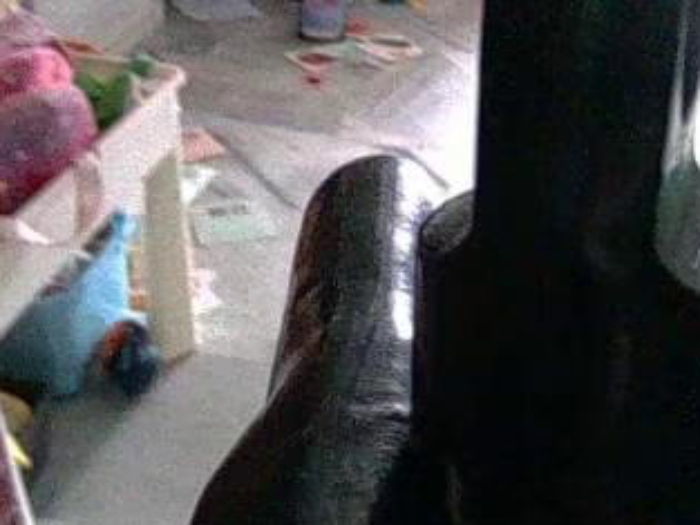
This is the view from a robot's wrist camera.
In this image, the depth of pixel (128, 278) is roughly 129.8 cm.
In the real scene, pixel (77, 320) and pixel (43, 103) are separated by 36.8 cm, point to point.
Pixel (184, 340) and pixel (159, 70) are 36.9 cm apart.
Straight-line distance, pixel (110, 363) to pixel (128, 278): 15.5 cm.
